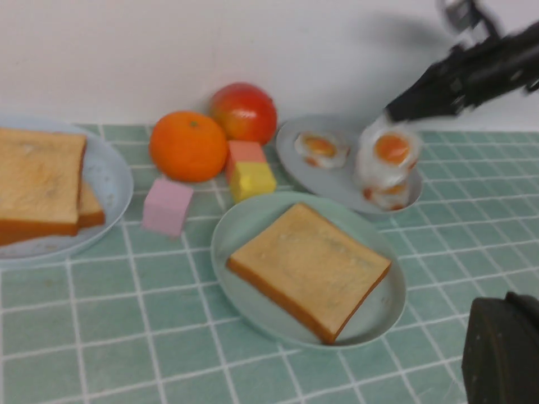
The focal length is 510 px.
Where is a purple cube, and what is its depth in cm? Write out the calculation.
Position in the image: (167, 200)
Edges: (158, 232), (173, 182)
Size in the image = √((173 - 158)² + (232 - 182)²) = 52 px
True size ≈ 4.8 cm
Distance from the camera = focal length × true size / size in the image = 510 × 4.8 / 52 = 47.1 cm
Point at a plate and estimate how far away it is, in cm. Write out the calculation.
Position in the image: (255, 214)
Edges: (212, 247), (405, 295)
Size in the image = √((405 - 212)² + (295 - 247)²) = 199 px
True size ≈ 18.9 cm
Distance from the camera = focal length × true size / size in the image = 510 × 18.9 / 199 = 48.4 cm
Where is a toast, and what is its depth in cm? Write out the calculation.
Position in the image: (307, 265)
Edges: (263, 230), (360, 304)
Size in the image = √((360 - 263)² + (304 - 230)²) = 122 px
True size ≈ 11.4 cm
Distance from the camera = focal length × true size / size in the image = 510 × 11.4 / 122 = 47.7 cm
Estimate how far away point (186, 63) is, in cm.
54.3
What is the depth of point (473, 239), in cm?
61.8
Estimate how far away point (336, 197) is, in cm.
58.1
